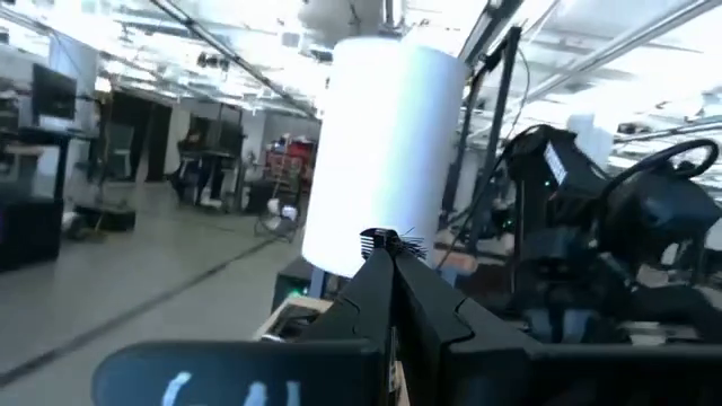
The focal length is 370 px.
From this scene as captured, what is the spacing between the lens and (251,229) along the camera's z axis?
4865 millimetres

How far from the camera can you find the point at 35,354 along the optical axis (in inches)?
68.28

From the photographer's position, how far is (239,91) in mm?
4530

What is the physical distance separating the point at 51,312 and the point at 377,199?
2.609 metres

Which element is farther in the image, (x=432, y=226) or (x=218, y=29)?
(x=218, y=29)

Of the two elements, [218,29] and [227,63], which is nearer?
[218,29]

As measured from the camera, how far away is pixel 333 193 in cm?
40.5

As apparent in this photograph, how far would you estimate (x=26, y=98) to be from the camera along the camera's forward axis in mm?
2964

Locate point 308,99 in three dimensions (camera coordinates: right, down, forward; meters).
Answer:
(-0.689, -1.340, 4.572)

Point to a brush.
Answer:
(388, 239)

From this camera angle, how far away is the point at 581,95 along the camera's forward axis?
365.0 cm

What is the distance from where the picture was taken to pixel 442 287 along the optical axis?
3.14 inches

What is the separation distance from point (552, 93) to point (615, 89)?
56.0 centimetres

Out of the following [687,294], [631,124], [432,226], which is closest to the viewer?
[687,294]

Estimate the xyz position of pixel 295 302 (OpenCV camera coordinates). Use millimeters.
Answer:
(-127, 178, 677)

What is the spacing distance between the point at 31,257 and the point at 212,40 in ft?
9.305

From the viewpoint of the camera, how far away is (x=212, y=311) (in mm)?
2502

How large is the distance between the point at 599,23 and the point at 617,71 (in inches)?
24.56
